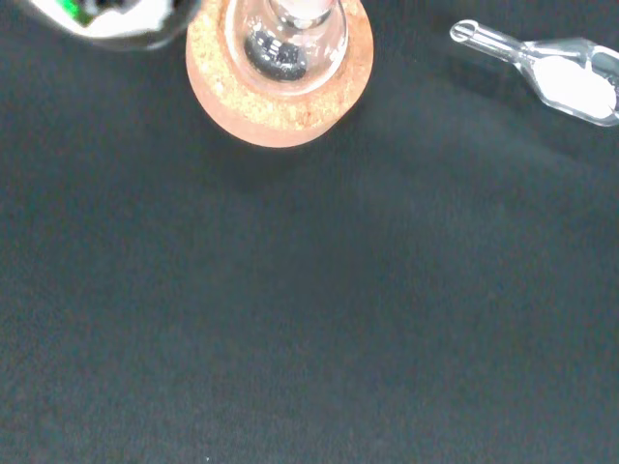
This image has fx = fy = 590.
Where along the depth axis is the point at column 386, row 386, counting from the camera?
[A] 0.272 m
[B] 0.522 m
A

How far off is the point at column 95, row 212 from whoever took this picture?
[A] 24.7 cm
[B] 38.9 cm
A

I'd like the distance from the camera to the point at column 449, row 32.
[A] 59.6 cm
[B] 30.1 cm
B

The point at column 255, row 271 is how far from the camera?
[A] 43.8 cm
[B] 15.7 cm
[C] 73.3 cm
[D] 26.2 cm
D

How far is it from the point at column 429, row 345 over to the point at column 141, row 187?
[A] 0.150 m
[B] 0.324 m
A

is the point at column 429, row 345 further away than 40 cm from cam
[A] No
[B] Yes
A

